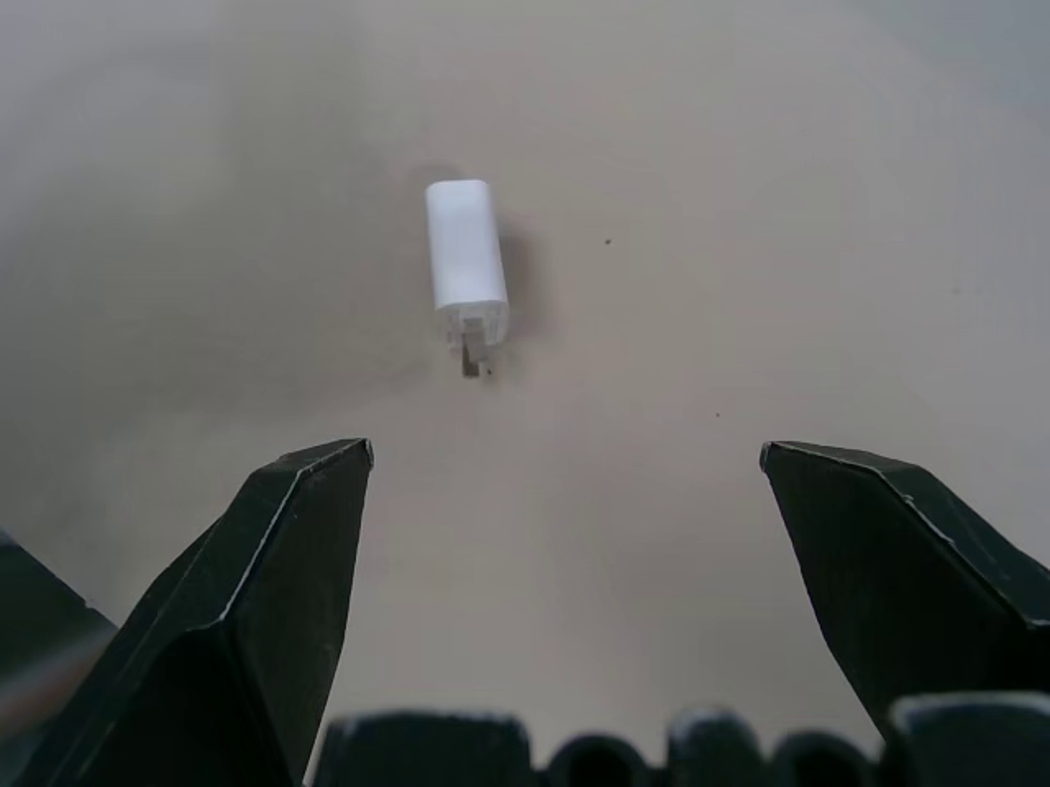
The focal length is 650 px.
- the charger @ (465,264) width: 2 centimetres
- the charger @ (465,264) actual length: 7 centimetres
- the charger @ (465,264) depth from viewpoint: 21 centimetres
